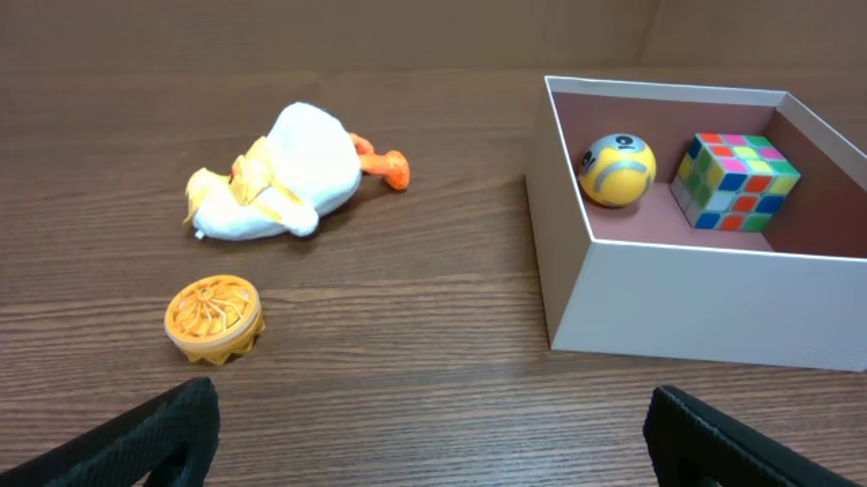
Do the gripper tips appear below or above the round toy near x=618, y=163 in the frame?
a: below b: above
a
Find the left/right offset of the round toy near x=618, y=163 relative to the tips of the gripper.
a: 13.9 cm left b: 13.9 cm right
b
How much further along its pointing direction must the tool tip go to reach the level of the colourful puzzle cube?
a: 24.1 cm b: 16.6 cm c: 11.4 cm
a
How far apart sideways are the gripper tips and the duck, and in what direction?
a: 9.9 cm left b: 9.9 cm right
a
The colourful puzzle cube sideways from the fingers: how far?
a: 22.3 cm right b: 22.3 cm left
a
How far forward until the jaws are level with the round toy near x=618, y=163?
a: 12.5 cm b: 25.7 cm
b
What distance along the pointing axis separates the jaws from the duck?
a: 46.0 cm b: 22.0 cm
b
